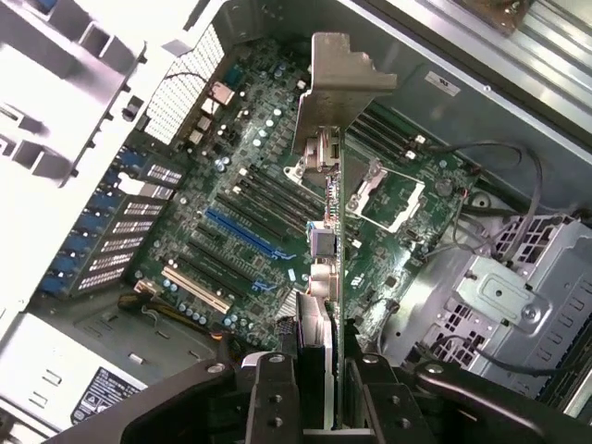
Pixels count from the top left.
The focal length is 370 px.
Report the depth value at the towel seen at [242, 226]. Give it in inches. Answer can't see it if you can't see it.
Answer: can't see it
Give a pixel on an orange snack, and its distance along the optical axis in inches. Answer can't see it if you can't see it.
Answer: can't see it
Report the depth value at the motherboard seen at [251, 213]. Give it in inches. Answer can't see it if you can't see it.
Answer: 16.3 inches
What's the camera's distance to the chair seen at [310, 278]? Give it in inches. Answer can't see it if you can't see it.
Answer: can't see it
